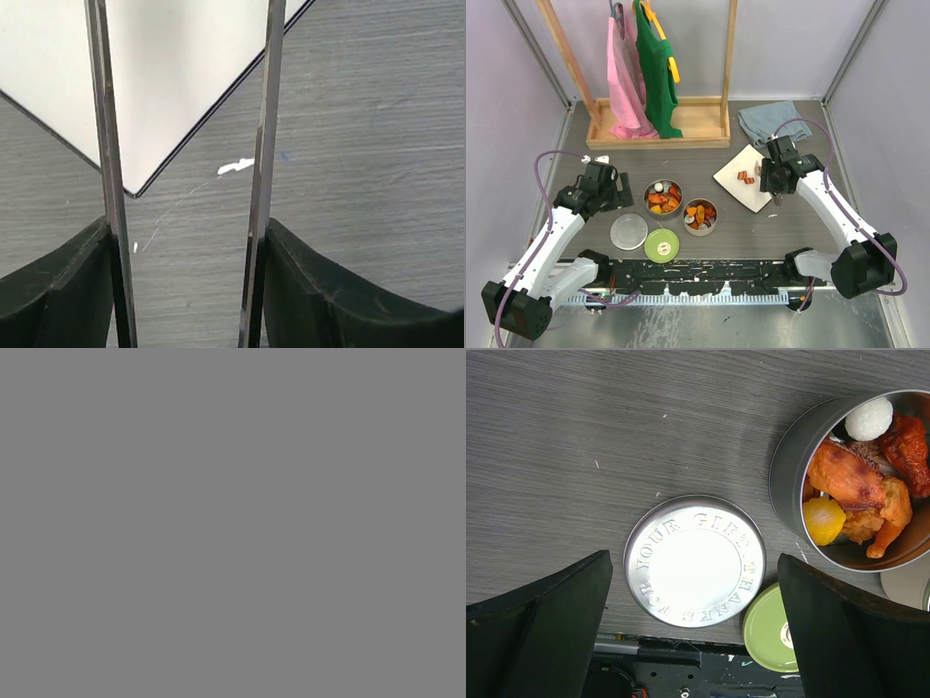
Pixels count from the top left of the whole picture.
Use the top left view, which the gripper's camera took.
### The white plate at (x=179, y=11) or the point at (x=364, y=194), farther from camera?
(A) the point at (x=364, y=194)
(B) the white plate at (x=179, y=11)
(A)

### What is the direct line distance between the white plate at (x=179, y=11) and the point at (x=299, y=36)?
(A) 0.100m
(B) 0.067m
(B)

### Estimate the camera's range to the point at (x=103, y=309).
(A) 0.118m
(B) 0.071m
(A)

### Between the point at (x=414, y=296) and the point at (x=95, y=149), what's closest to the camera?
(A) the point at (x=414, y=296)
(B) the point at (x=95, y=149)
(B)

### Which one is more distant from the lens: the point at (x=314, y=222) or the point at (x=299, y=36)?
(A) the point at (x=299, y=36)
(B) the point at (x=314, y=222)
(B)

